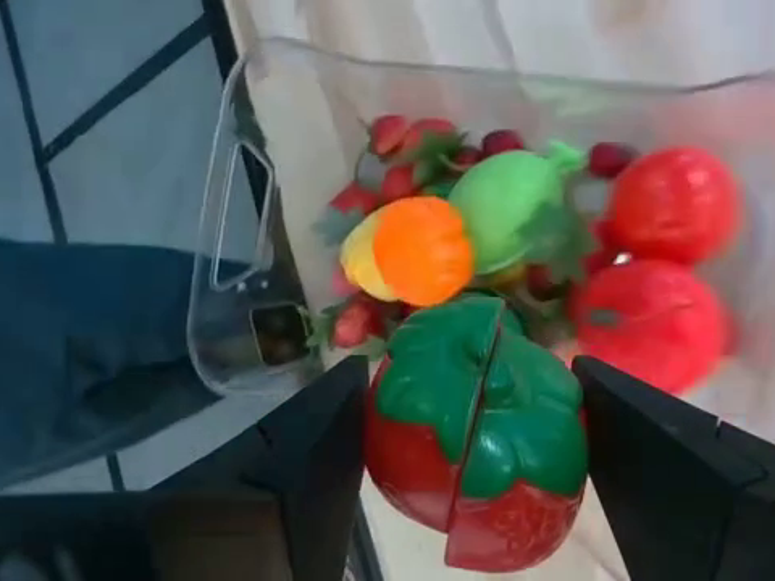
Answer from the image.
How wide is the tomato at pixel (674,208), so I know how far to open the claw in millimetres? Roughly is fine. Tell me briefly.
Around 52 mm across.
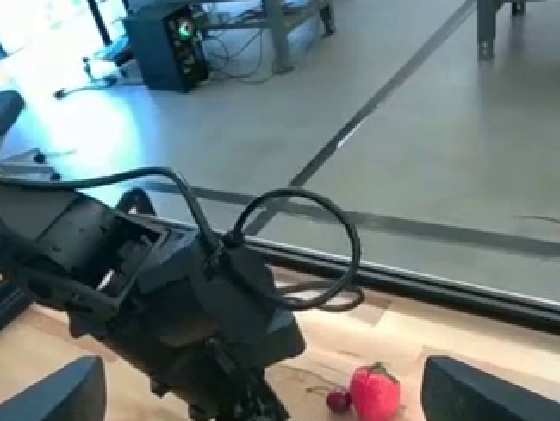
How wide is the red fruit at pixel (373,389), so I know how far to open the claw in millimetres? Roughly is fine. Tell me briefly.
Around 47 mm across.
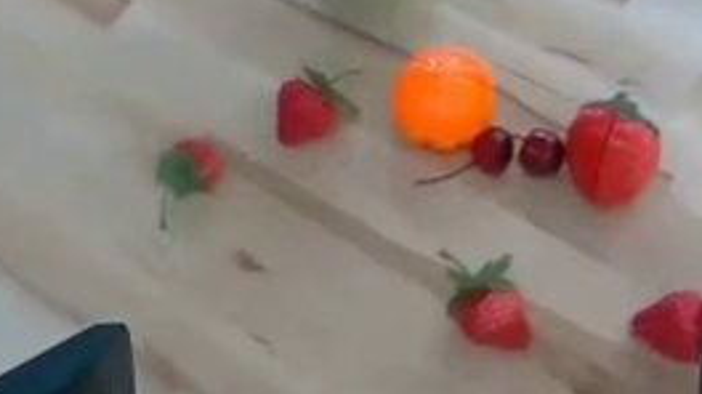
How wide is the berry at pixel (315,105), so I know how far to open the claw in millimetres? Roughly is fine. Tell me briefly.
Around 36 mm across.
